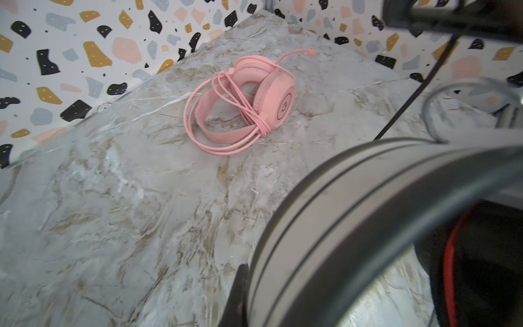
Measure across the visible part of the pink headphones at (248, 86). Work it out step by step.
Actual size ≈ 15.2 cm
Opposite edges: (234, 64), (274, 127)
Size in the image = √((274 - 234)² + (127 - 64)²) = 75 px
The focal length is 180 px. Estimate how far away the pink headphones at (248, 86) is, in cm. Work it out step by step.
Distance from the camera = focal length · actual size / size in the image = 180 · 15.2 / 75 = 36.5 cm
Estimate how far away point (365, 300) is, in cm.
26.8
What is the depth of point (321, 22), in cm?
59.6
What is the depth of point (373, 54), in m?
0.555
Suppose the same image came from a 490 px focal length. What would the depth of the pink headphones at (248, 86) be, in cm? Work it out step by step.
Distance from the camera = focal length · actual size / size in the image = 490 · 15.2 / 75 = 99.3 cm
